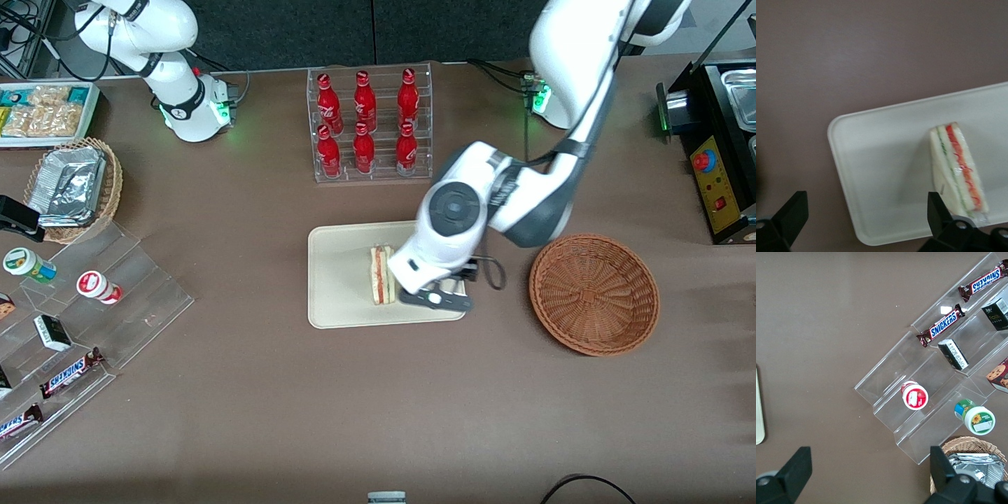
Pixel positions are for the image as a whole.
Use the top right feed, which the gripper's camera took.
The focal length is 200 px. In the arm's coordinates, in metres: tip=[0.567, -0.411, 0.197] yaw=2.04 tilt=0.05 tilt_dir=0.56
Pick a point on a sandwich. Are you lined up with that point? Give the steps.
Sandwich: pixel (958, 170)
Where the gripper would land: (876, 135)
Error right in the image ~ 0.121 m
Error up in the image ~ -0.039 m
Image right, in the arm's axes = (cos(yaw), sin(yaw)) = (cos(2.04), sin(2.04)) = (-0.452, 0.892)
Image up, in the arm's axes = (-sin(yaw), cos(yaw)) = (-0.892, -0.452)
Move = error right * image right + error up * image up = 0.121 * (-0.452, 0.892) + (-0.039) * (-0.892, -0.452) = (-0.020, 0.126) m
New position = tip + move = (0.567, -0.411) + (-0.020, 0.126) = (0.547, -0.285) m
Length of the move = sqrt((-0.020)**2 + 0.126**2) = 0.128 m
Lined up (within 0.02 m)? 0.128 >= 0.02, so no
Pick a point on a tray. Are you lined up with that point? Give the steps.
Tray: pixel (883, 174)
Where the gripper would land: (876, 135)
Error right in the image ~ 0.012 m
Error up in the image ~ -0.074 m
Image right, in the arm's axes = (cos(yaw), sin(yaw)) = (cos(2.04), sin(2.04)) = (-0.452, 0.892)
Image up, in the arm's axes = (-sin(yaw), cos(yaw)) = (-0.892, -0.452)
Move = error right * image right + error up * image up = 0.012 * (-0.452, 0.892) + (-0.074) * (-0.892, -0.452) = (0.061, 0.044) m
New position = tip + move = (0.567, -0.411) + (0.061, 0.044) = (0.628, -0.367) m
Length of the move = sqrt(0.061**2 + 0.044**2) = 0.075 m
Lined up (within 0.02 m)? 0.075 >= 0.02, so no
